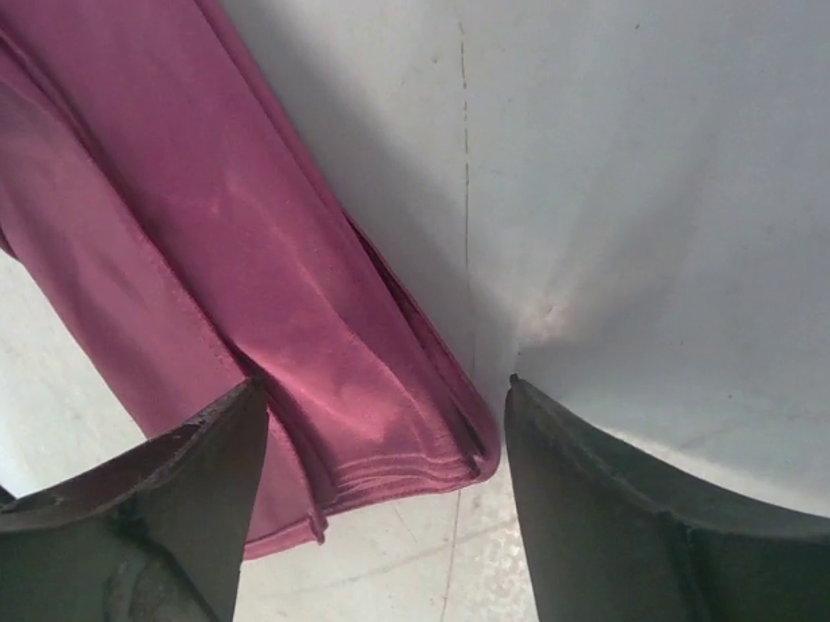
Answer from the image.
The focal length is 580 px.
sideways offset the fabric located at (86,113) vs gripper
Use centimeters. Left by 9.7 cm.
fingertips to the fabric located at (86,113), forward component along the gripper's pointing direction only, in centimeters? 9.1 cm.
